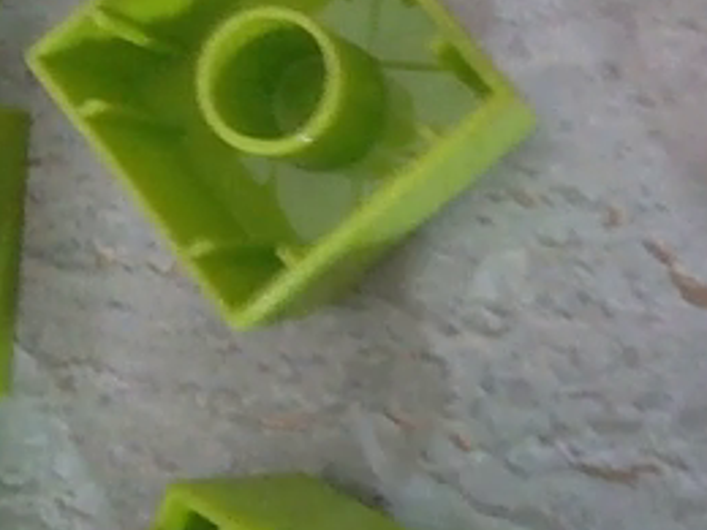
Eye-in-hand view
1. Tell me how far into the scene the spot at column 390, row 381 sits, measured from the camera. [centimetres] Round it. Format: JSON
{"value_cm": 11}
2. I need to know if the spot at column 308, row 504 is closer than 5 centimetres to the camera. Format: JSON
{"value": false}
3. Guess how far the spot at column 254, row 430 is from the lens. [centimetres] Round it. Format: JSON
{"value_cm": 12}
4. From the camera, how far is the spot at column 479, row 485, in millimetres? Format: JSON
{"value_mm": 111}
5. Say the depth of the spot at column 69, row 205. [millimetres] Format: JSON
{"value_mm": 124}
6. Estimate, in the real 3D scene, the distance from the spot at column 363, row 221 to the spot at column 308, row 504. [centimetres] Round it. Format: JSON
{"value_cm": 3}
